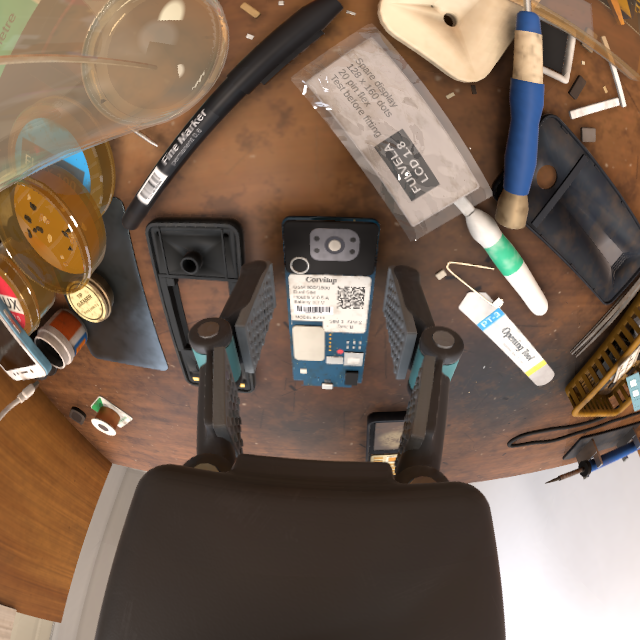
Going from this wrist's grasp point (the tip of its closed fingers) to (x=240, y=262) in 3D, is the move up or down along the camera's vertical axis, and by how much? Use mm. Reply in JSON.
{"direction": "up", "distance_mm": 20}

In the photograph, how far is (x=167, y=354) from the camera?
0.205 metres

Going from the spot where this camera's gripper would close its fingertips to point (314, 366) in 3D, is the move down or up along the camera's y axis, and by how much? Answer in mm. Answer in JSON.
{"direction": "down", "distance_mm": 36}

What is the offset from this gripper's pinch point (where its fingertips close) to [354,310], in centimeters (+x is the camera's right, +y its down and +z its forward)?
(1.4, 0.2, 3.1)

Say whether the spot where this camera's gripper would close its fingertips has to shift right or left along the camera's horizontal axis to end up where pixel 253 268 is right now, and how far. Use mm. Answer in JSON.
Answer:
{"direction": "left", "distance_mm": 31}

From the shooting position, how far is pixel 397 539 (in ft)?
0.144

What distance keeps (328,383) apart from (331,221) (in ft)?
0.353

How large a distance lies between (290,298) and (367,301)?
39 millimetres

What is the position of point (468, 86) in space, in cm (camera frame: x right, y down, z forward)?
(5.9, -9.2, 9.7)

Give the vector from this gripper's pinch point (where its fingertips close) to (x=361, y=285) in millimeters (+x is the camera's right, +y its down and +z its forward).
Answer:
(17, -10, 21)

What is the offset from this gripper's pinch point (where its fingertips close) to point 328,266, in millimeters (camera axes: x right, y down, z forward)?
(0, -18, 14)

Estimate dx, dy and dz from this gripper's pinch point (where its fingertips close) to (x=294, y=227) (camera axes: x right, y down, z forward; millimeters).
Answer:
(-15, -33, 3)

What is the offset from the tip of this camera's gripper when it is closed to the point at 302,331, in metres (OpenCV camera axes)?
(-0.013, 0.014, 0.043)

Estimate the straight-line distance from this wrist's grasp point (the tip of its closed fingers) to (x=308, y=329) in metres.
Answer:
0.044

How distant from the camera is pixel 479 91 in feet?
0.319

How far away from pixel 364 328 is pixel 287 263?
55 millimetres

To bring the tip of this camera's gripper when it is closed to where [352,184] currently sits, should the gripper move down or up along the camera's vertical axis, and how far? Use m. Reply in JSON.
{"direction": "up", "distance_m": 0.050}

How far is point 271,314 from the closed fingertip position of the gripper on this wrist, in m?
0.027

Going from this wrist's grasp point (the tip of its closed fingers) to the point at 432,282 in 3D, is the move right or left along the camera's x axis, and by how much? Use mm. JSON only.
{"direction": "right", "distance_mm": 53}

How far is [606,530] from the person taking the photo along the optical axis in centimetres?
36.0
